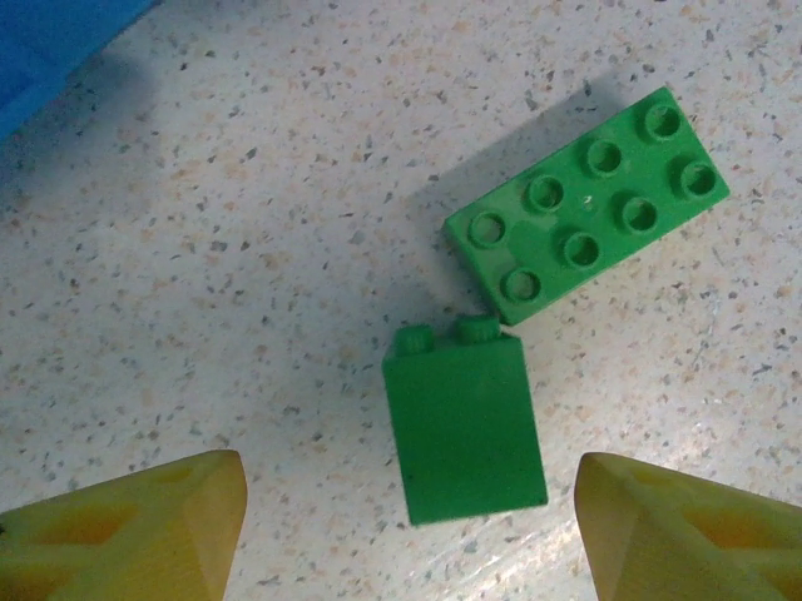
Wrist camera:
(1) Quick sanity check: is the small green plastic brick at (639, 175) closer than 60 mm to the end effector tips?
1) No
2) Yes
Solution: 1)
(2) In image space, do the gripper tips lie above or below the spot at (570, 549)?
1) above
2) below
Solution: 1)
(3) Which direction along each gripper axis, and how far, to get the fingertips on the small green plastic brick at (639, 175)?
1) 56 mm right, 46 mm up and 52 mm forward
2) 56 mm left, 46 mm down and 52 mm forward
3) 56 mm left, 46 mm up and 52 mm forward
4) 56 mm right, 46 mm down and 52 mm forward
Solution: 1)
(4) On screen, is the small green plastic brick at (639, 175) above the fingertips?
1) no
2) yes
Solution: 2)
